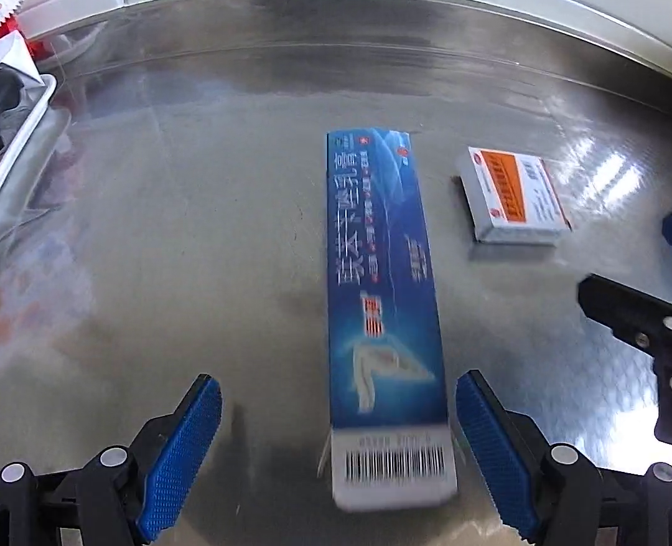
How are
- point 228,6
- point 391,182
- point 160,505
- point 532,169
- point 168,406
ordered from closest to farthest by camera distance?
point 160,505 → point 168,406 → point 391,182 → point 532,169 → point 228,6

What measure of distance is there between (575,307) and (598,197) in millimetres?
96

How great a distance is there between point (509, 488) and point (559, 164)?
21.8 centimetres

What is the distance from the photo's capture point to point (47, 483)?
6.1 cm

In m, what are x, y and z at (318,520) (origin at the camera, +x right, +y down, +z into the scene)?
(-0.007, 0.089, 0.117)

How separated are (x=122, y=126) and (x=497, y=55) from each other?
301mm

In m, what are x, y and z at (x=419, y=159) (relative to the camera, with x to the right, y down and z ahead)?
(0.046, -0.064, 0.205)

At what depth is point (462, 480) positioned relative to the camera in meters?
0.126

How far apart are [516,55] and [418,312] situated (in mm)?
281

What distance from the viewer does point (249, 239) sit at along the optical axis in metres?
0.173

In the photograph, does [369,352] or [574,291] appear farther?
[574,291]

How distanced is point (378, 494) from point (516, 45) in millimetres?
342

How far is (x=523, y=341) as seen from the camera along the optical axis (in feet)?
0.510

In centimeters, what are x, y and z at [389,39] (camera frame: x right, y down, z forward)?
(4.2, -18.6, 26.3)

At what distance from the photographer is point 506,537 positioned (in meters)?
0.114

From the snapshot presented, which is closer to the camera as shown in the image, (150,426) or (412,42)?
(150,426)

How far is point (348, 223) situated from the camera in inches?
5.72

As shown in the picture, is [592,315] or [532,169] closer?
[592,315]

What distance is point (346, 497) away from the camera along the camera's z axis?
0.335 feet

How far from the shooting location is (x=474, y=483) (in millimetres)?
126

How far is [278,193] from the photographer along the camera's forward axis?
0.187 meters

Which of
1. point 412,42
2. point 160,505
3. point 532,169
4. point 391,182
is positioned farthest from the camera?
point 412,42

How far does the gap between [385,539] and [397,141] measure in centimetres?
16.8
